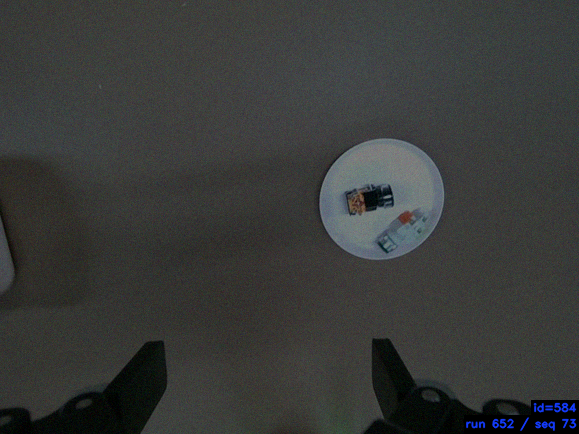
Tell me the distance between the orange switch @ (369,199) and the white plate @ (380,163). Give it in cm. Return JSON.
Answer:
{"estimate_cm": 5.7}
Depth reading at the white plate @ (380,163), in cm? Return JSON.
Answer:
{"estimate_cm": 51.7}
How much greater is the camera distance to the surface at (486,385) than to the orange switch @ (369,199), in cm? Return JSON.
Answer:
{"estimate_cm": 11.6}
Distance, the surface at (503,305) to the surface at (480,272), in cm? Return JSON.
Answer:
{"estimate_cm": 7.7}
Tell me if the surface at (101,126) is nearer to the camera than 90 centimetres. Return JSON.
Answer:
{"estimate": true}
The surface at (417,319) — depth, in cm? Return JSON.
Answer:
{"estimate_cm": 59.2}
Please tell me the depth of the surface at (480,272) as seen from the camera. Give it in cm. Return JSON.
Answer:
{"estimate_cm": 56.6}
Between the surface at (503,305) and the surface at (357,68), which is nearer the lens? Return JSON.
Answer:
{"estimate": "surface at (357,68)"}
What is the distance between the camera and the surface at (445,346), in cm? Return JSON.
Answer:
{"estimate_cm": 60.5}
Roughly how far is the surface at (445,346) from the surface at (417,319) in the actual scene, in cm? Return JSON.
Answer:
{"estimate_cm": 7.5}
